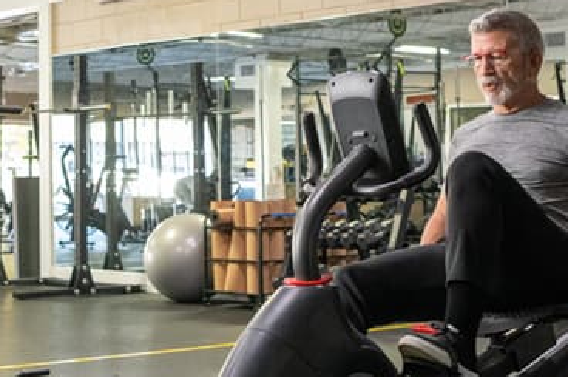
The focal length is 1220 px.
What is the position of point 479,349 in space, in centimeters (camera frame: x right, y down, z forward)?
(78, 64, 489)

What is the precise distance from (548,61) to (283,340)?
6.36m

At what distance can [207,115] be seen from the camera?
10.1 m

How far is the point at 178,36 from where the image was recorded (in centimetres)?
1028

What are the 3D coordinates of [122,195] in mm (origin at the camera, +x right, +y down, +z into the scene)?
(-1462, 63, 10964)

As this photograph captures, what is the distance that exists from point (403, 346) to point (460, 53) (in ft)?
21.4

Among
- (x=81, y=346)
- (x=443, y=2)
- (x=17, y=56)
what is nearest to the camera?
(x=81, y=346)

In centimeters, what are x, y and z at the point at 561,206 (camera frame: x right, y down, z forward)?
(71, 5, 315)

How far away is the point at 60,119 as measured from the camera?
11.5m

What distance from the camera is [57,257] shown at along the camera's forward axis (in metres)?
11.7

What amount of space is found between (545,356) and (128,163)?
27.0 ft

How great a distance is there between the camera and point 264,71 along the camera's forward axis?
32.6 ft

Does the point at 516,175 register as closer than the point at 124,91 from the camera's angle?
Yes

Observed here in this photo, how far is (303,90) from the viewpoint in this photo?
990cm

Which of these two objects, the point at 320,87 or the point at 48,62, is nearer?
the point at 320,87

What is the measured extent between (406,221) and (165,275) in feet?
11.2

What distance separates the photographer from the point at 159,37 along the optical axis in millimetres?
10436

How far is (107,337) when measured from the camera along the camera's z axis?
7.09m

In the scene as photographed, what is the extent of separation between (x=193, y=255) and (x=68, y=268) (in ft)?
9.48

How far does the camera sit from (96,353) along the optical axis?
6399mm

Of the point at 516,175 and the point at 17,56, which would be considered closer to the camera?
the point at 516,175

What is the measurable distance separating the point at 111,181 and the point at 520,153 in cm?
780

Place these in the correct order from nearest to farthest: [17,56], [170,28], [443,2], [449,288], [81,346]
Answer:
1. [449,288]
2. [81,346]
3. [443,2]
4. [170,28]
5. [17,56]
